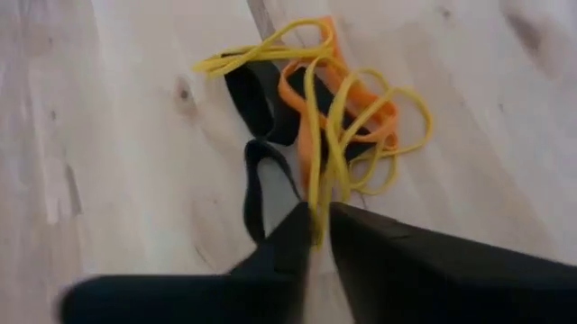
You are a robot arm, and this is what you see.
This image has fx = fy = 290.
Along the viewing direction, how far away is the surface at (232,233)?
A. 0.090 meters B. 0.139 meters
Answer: B
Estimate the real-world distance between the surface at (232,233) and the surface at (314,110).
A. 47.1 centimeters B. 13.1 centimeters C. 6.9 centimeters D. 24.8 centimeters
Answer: C
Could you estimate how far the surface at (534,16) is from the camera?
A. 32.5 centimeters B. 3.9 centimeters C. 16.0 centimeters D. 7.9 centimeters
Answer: C
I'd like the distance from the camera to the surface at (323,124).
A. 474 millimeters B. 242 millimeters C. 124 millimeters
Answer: C
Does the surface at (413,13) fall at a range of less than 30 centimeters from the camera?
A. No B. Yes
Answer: B
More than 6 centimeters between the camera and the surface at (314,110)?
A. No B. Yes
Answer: B
